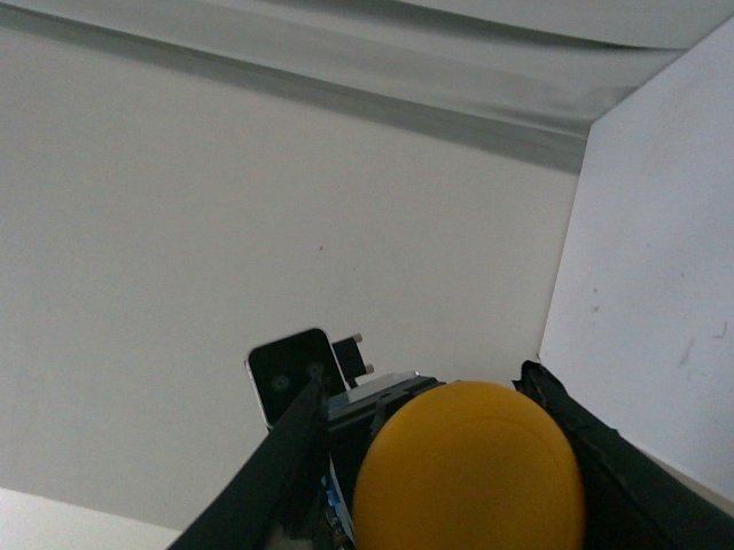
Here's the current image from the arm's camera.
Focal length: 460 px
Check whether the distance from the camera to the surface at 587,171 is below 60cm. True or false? false
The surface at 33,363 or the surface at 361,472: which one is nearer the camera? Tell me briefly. The surface at 361,472, I think.
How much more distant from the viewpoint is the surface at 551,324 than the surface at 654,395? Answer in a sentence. It's 30.5cm deeper.
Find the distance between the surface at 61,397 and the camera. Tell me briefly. Estimated at 83.0cm.
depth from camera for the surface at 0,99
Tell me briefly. Roughly 81.4cm from the viewpoint.
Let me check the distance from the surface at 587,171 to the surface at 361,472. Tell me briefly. About 82.9cm.
